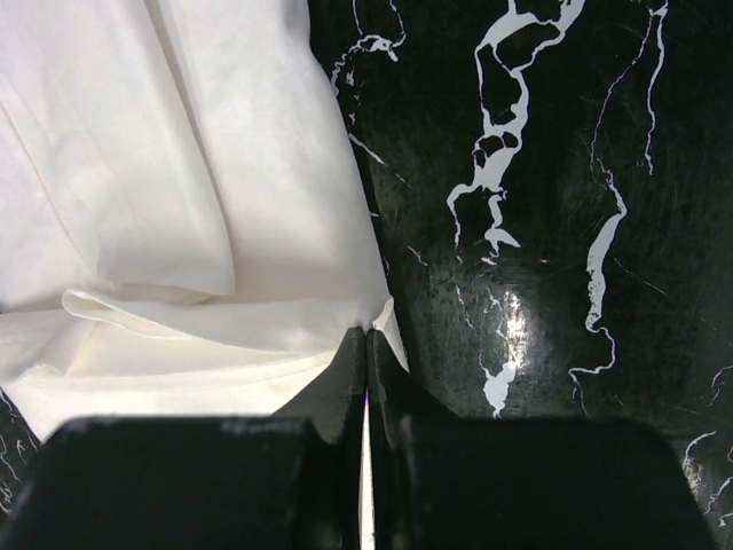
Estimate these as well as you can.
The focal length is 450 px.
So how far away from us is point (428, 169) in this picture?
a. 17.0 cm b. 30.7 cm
a.
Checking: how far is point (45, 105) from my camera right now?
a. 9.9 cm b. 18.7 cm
b.
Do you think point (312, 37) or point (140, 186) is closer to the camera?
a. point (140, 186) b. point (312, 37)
b.
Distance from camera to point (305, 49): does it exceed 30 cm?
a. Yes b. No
b.
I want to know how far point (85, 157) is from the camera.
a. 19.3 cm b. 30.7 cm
a.
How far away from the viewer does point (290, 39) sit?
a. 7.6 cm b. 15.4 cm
b.
